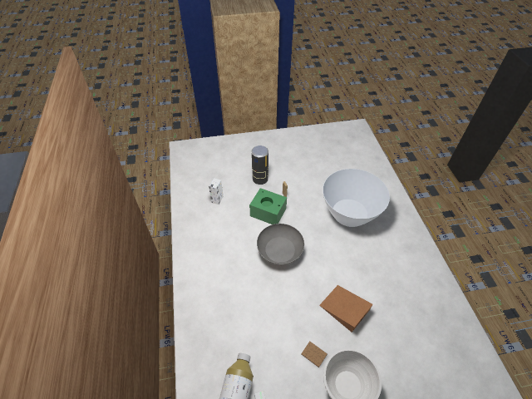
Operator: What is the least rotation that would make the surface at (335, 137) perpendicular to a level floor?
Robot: 90°
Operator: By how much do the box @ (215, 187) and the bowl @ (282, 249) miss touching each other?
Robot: 18.8 centimeters
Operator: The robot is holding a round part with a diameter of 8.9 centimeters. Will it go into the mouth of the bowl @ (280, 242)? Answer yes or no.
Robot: yes
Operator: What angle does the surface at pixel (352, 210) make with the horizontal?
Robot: 0°
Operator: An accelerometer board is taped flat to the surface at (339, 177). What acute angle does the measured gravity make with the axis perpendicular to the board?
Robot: 71°
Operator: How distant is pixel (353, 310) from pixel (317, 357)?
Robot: 14.8 centimeters
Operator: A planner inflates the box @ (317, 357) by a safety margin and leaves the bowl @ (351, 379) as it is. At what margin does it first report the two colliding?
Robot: 2.9 centimeters
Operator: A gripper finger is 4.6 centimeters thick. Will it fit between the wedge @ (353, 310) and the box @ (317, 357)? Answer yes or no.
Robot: yes
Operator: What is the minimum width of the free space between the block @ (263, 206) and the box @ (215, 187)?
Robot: 11.0 centimeters
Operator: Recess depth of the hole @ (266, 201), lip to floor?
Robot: 1.9 centimeters
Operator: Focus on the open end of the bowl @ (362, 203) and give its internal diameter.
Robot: 19.1 centimeters
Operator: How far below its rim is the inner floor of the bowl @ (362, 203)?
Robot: 9.7 centimeters
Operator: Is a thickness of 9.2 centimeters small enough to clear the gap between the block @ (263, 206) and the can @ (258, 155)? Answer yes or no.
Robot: no
